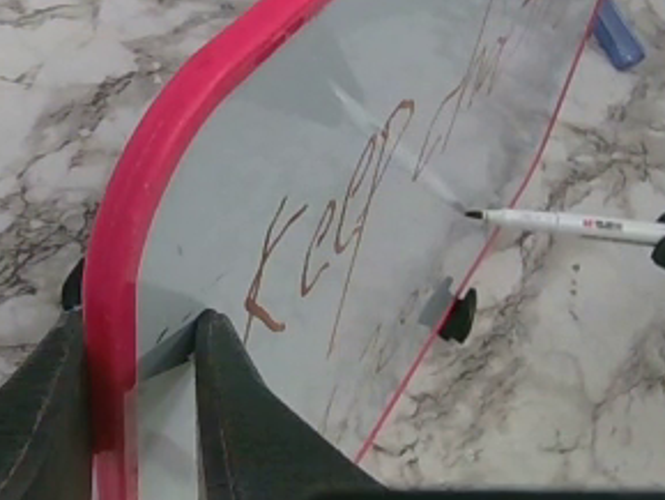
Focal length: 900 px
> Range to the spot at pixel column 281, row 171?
15.0 cm
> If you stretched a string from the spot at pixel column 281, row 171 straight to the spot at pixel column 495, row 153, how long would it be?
24.7 cm
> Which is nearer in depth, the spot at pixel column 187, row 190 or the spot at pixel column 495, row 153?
The spot at pixel column 187, row 190
